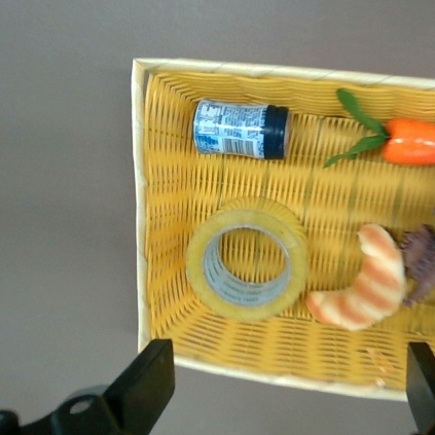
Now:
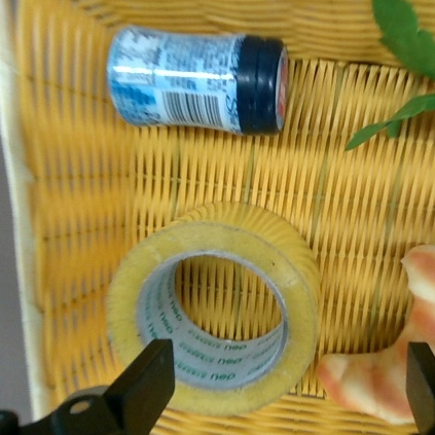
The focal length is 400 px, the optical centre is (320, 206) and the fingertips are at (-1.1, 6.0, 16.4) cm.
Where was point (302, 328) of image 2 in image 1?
[297, 269]
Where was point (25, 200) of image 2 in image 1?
[142, 195]
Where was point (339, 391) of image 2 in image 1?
[320, 311]
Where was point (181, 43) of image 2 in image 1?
[232, 111]
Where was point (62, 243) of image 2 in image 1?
[158, 220]
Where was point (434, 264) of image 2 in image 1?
[375, 235]
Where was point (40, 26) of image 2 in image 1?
[156, 101]
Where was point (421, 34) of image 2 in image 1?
[363, 110]
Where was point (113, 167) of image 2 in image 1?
[184, 175]
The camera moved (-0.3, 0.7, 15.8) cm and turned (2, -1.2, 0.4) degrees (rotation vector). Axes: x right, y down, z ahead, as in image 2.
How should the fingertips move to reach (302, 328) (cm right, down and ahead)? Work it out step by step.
Match in image 1: (297, 269)
Lens distortion: small
With the camera's turn undone = (297, 269) rotated by (-2, 1.2, -0.4) degrees = (306, 283)
Disparity in y = 283 - 328 = -45 px
Pixels from centre = 283 - 206 = 77 px
Depth = (focal length * move down - pixels from centre * move ahead) / disparity = (400 * 0.7 - 77 * 15.8) / (-45) = (280 - 1216.6) / (-45) = -936.6 / (-45) = 20.8 cm
Right of the camera = (x - centre x) * depth / focal length = (302 - 320) * 20.8 / 400 = -0.9 cm
Down from the camera = (y - centre y) * depth / focal length = (328 - 206) * 20.8 / 400 = 6.3 cm
Offset = (right, down, depth) - fingertips = (-0.9, 6.3, 20.8) - (-1.1, 6.0, 16.4) = (0.2, 0.3, 4.4) cm
Is that point where the fingertips would close? no
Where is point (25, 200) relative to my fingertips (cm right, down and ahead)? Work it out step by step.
Match in image 1: (142, 195)
Lens distortion: small
With the camera's turn undone = (142, 195) rotated by (-2, 1.2, -0.4) degrees = (152, 210)
Disparity in x = 152 - 25 = 127 px
Pixels from centre = 152 - 320 = -168 px
Depth = (focal length * move right - pixels from centre * move ahead) / disparity = (400 * (-0.3) - (-168) * 15.8) / 127 = (-120 - (-2654.4)) / 127 = 2534.4 / 127 = 20.0 cm
Right of the camera ~ -15.0 cm
Down from the camera ~ -0.3 cm
Offset = (right, down, depth) - fingertips = (-15.0, -0.3, 20.0) - (-1.1, 6.0, 16.4) = (-13.9, -6.3, 3.6) cm
Is that point where the fingertips would close? no
